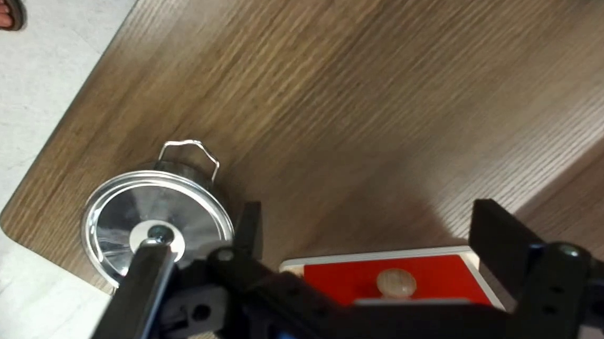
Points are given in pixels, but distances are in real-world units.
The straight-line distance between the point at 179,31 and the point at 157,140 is 7.3 cm.
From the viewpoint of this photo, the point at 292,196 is 27.6 cm away.
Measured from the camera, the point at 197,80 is 24.6 cm away.
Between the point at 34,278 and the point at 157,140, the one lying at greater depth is the point at 34,278.
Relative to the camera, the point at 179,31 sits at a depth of 23.4 cm.
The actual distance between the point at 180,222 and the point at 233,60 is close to 10.9 cm.
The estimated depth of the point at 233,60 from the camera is 24.0 cm.
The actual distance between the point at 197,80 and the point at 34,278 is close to 129.4 cm.
